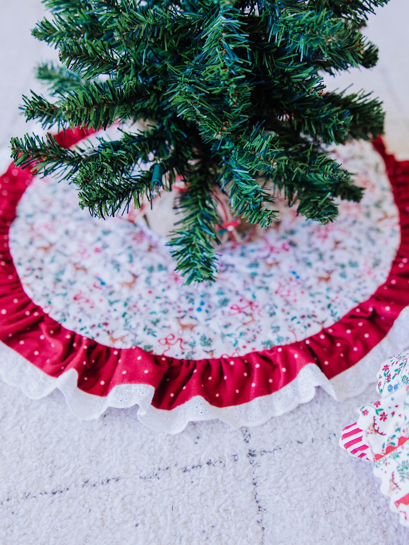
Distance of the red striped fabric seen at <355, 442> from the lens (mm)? Approximately 560mm
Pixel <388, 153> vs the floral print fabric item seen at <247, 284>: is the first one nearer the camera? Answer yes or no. No
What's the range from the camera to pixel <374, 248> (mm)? Approximately 711mm
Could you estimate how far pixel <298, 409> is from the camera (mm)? Approximately 617mm
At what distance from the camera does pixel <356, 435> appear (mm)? Approximately 558mm
